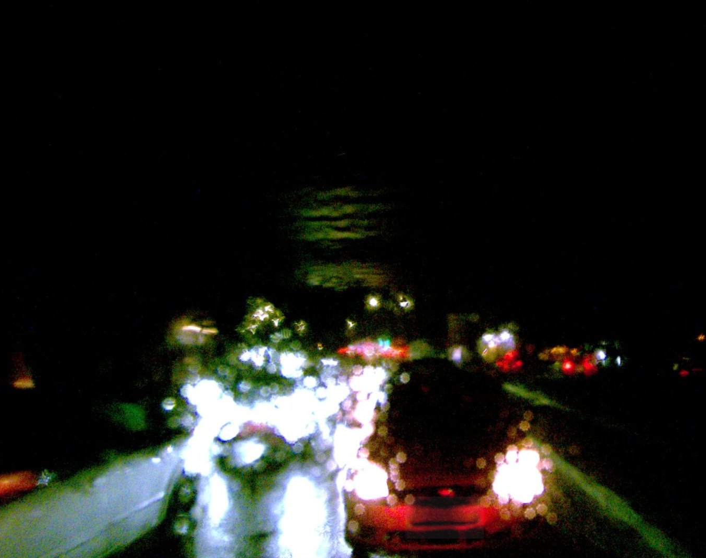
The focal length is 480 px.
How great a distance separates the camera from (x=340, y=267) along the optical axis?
18.2 meters

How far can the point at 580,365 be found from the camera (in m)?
27.7

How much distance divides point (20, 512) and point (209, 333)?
24488 millimetres

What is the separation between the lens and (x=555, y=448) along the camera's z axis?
7.08 metres

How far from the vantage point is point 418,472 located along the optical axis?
3522 mm

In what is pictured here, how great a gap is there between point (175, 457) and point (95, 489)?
3.56 ft

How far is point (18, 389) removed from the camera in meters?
6.66

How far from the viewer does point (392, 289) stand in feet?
76.0

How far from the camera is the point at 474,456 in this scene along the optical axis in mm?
3796

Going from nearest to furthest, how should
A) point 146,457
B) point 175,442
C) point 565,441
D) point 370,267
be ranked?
point 146,457 → point 175,442 → point 565,441 → point 370,267

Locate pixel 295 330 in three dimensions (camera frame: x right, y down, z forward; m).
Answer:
(-8.87, 8.18, 78.17)

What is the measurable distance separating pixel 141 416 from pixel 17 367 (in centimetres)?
311

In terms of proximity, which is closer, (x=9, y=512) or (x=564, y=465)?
(x=9, y=512)

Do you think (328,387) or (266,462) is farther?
(328,387)

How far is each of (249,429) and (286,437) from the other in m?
0.61

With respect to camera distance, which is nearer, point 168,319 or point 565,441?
point 565,441

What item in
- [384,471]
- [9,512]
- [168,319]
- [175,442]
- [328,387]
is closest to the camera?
[9,512]

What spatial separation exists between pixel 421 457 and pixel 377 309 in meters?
77.2

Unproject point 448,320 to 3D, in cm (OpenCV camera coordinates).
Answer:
(825, 344, 4091)

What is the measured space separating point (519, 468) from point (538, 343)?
71487 millimetres

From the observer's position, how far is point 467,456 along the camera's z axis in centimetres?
381

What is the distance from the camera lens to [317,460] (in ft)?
26.9

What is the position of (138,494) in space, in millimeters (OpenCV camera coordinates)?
(-1649, 1667, 3836)
